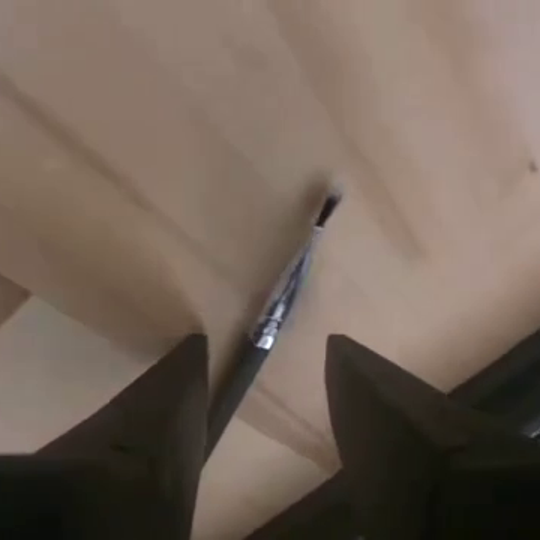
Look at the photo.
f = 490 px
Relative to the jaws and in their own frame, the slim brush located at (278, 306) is 0.2 cm to the right, 0.7 cm up and 1.2 cm forward.
